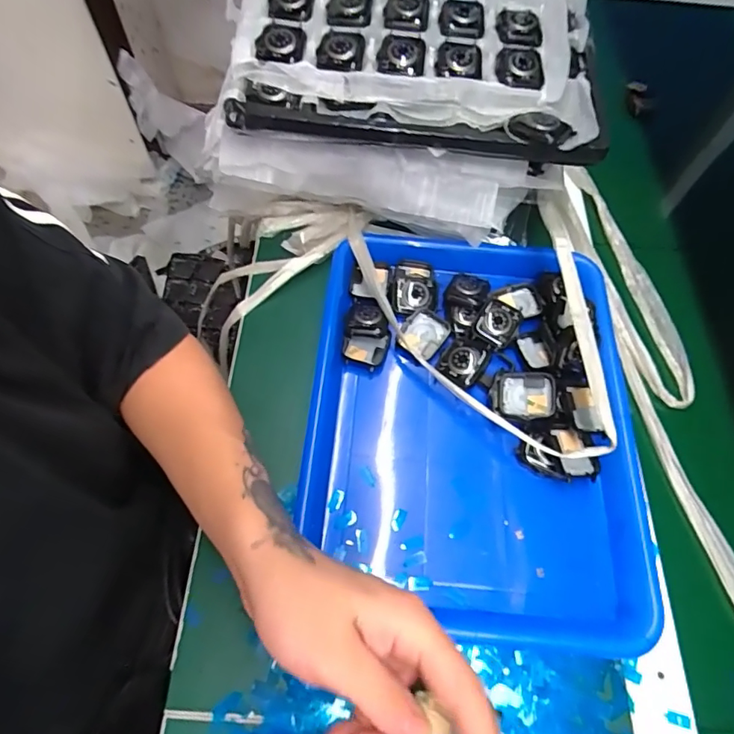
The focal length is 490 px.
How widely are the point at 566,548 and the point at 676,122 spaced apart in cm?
87.4

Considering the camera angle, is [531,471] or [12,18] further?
[12,18]

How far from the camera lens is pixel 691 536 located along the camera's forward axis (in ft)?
1.230

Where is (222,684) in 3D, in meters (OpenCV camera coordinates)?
(-0.094, 0.207, 0.320)

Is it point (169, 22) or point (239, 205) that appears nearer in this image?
point (239, 205)

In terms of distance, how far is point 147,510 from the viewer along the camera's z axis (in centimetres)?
39.0

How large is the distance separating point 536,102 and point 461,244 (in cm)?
12.8

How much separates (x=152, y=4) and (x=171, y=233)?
628 mm

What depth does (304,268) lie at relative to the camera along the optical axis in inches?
18.54

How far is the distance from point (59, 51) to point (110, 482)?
123.5 centimetres

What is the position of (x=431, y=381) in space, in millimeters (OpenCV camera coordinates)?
(56, 13, 421)

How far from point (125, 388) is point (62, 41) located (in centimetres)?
118.7

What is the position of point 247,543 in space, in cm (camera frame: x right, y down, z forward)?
(-6.1, 9.0, 25.0)

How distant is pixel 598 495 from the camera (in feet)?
1.206

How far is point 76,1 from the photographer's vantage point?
42.18 inches

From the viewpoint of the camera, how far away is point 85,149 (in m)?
1.284

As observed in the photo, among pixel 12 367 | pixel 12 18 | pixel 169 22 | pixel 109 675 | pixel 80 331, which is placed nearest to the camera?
pixel 12 367

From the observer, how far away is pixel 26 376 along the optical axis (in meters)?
0.274

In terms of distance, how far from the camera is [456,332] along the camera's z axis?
0.435 meters

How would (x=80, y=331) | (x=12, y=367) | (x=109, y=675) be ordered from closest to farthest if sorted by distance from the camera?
(x=12, y=367)
(x=80, y=331)
(x=109, y=675)

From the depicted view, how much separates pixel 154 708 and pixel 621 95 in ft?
2.787

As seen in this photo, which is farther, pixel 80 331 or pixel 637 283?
pixel 637 283

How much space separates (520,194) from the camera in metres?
0.429
